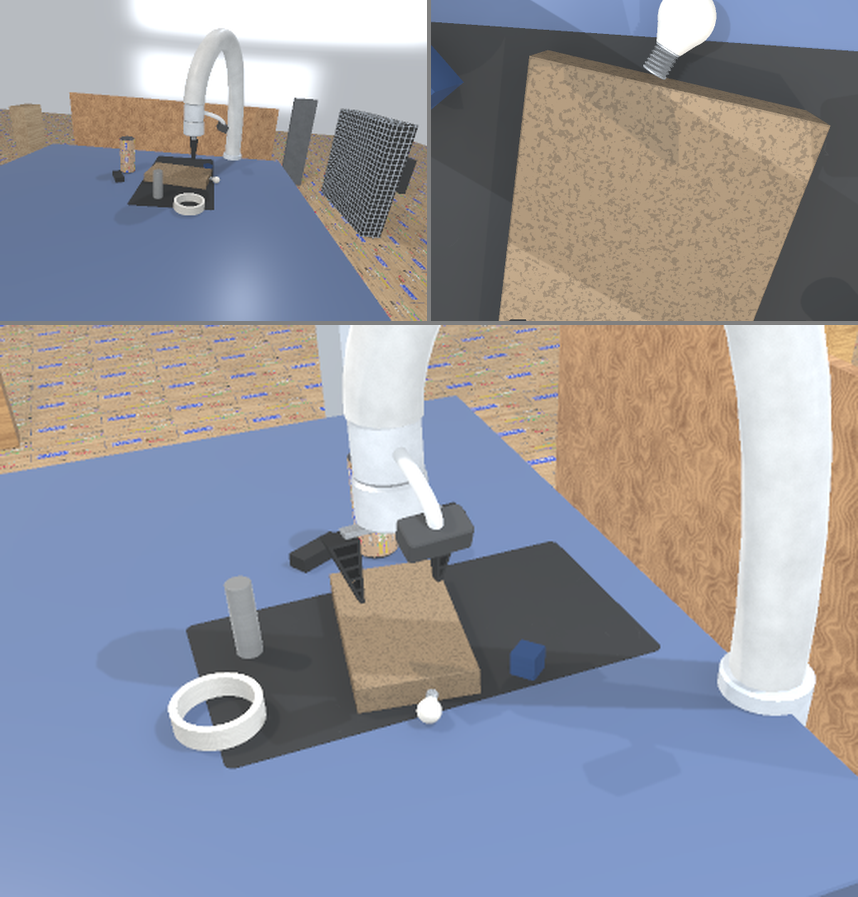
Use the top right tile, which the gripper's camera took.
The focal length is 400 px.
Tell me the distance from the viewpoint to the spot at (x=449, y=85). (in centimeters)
It's 18.2 cm away.
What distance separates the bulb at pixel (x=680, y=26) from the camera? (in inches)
Looks like 6.3 in.
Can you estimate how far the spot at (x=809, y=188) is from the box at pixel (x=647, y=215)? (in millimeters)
Close to 89 mm.
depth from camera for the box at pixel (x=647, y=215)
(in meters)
0.181 m or so.
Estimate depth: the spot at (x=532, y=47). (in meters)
0.188 m or so.
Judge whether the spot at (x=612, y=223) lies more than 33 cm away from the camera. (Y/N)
N
